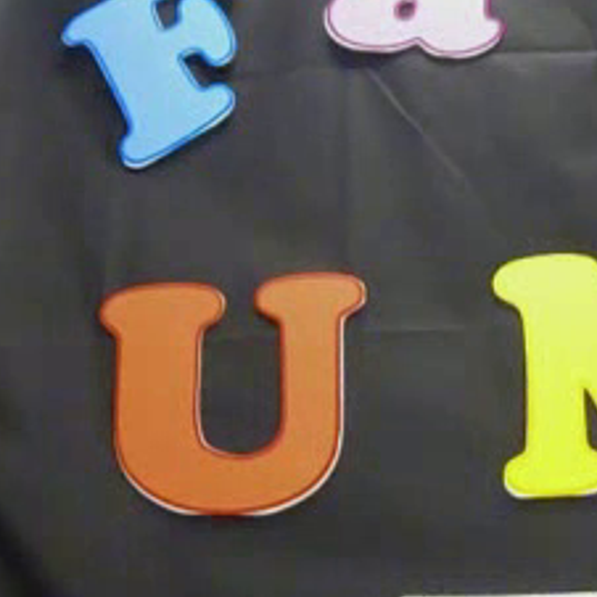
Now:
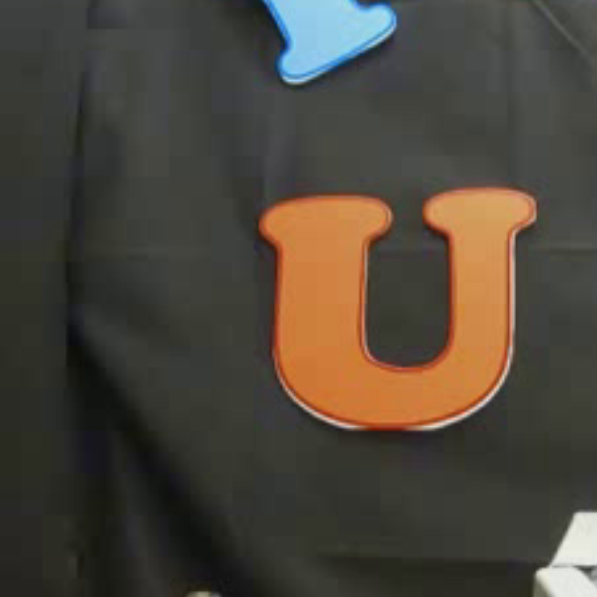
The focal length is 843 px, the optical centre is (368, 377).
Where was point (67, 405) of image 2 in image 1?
out of view
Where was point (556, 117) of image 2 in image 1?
[389, 195]
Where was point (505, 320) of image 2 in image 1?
[337, 405]
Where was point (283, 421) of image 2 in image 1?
[125, 507]
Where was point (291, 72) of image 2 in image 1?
[132, 157]
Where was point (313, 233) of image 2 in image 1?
[149, 322]
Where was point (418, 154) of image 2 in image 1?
[252, 238]
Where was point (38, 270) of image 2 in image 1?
out of view
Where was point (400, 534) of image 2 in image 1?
out of view
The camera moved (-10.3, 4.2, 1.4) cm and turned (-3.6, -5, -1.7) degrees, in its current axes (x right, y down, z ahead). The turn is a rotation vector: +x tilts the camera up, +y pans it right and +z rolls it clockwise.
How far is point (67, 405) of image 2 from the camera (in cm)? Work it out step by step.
Same point in image 1: out of view, so can't triangulate
Estimated depth: about 92.3 cm
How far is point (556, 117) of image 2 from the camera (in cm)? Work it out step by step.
Same point in image 1: (389, 195)
Lens distortion: too large to triangulate
Estimated depth: about 90.8 cm
